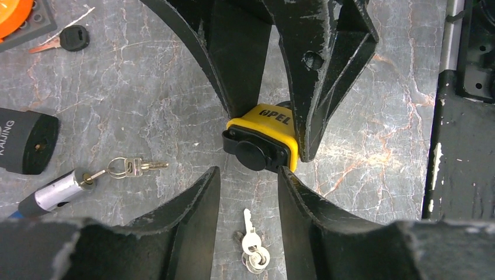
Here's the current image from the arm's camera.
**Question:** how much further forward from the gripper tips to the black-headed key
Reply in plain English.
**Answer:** The forward offset of the black-headed key from the gripper's fingertips along the gripper's axis is 6.5 inches.

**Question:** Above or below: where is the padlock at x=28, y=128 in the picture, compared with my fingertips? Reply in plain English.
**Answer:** In the picture, the padlock at x=28, y=128 is above the fingertips.

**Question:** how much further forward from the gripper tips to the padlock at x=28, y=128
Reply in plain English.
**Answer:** The forward offset of the padlock at x=28, y=128 from the gripper's fingertips along the gripper's axis is 2.7 inches.

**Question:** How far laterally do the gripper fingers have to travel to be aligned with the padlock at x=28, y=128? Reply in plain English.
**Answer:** Laterally, the padlock at x=28, y=128 lies away from the gripper tips by 7.6 inches left.

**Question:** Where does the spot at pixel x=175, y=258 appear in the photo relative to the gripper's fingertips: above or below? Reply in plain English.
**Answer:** The spot at pixel x=175, y=258 appears below the gripper's fingertips in the photo.

